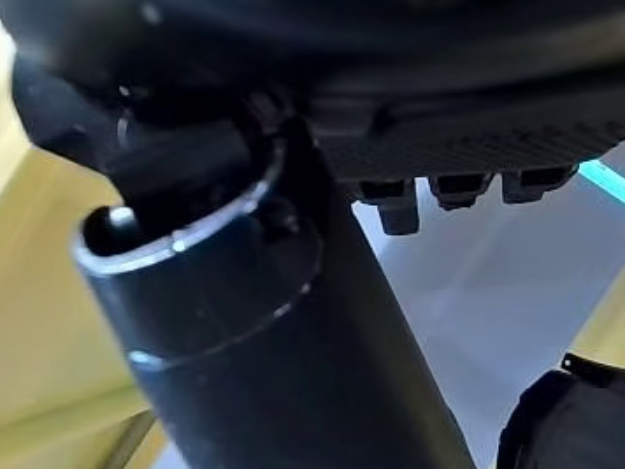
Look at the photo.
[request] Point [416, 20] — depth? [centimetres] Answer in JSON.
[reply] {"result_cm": 5.4}
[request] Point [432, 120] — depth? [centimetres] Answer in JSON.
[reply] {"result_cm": 6.5}
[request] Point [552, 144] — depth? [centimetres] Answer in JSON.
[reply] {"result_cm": 7.1}
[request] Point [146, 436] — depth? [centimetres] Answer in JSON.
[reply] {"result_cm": 63.4}
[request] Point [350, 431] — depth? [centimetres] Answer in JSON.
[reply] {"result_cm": 5.9}
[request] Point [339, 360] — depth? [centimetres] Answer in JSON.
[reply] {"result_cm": 5.8}
